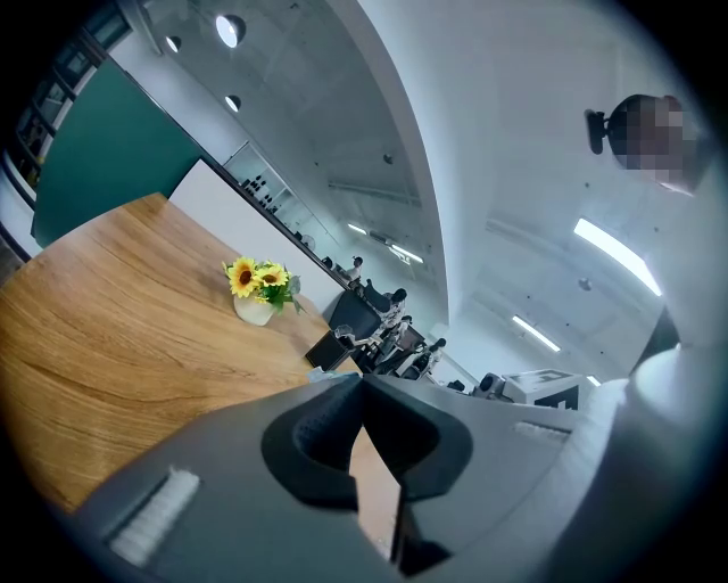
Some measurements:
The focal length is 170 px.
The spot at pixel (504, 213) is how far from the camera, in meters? 1.870 m
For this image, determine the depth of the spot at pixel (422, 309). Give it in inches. 171.5 in
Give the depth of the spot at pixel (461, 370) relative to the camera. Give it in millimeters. 3422 mm
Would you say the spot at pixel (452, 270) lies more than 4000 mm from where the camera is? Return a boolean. false
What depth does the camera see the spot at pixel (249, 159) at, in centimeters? 381.4 cm
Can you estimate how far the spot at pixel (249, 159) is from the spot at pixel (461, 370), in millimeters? 8043 mm
